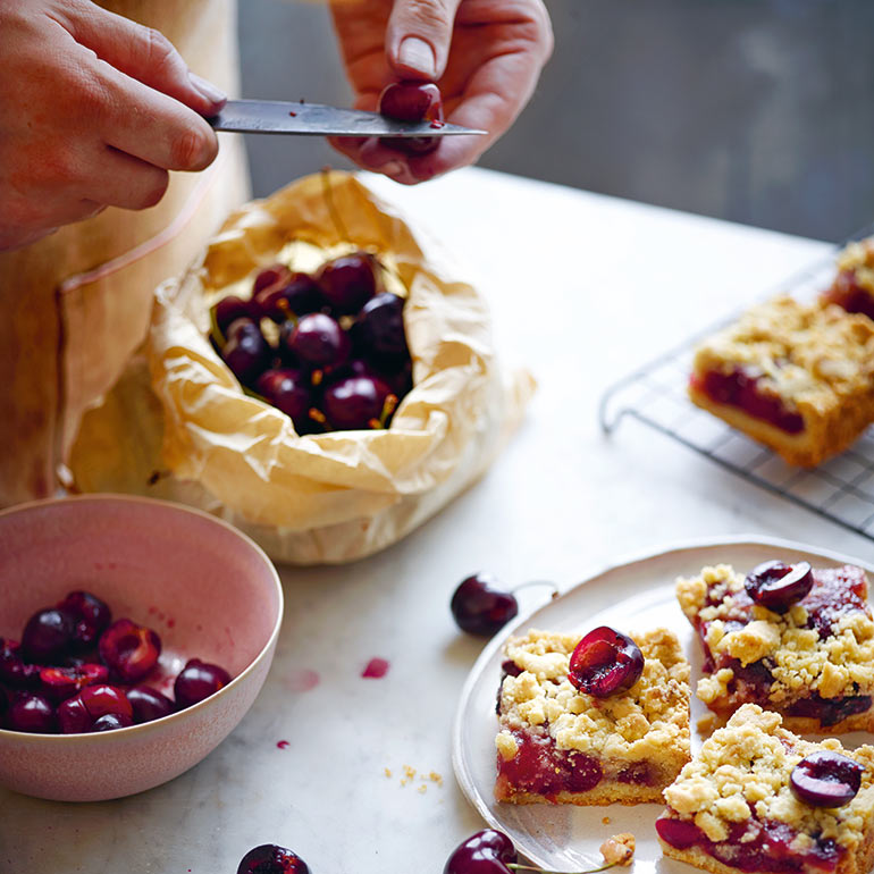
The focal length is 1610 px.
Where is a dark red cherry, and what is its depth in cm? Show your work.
Position in the image: (605, 663)
Opposite edges: (568, 678), (639, 649)
Span in pixels = sqrt((639 - 568)^2 + (678 - 649)^2) = 77 px
Real span: about 2.5 cm
Depth = focal length * real span / span in pixels = 1610 * 2.5 / 77 = 52.3 cm
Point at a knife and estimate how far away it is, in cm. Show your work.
Position in the image: (318, 120)
Opposite edges: (209, 118), (486, 132)
Span in pixels = sqrt((486 - 209)^2 + (132 - 118)^2) = 277 px
Real span: about 9.5 cm
Depth = focal length * real span / span in pixels = 1610 * 9.5 / 277 = 55.2 cm
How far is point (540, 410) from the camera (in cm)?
70.8
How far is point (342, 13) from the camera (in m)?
0.661
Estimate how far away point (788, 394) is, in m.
0.652
